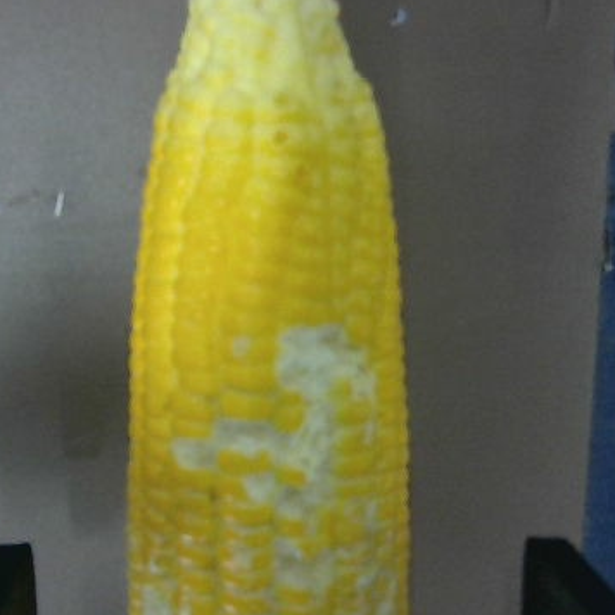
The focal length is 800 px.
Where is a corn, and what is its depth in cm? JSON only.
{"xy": [266, 377], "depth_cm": 11.6}
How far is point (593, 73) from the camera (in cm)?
15.1
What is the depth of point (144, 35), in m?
0.149
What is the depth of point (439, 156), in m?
0.154
